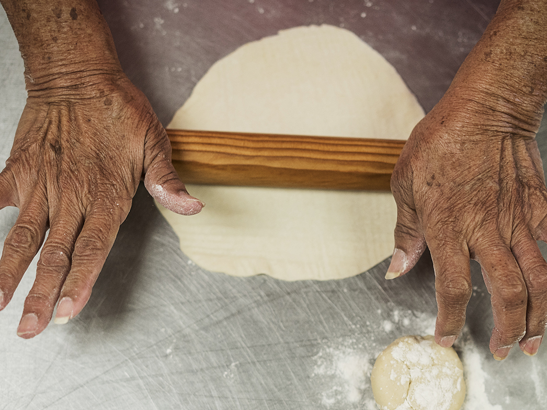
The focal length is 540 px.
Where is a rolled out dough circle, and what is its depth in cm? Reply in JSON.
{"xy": [306, 107], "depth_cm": 42.2}
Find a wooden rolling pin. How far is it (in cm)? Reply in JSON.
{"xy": [284, 160], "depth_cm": 37.8}
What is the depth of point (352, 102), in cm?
42.4
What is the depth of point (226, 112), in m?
0.418
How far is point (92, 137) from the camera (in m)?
0.354
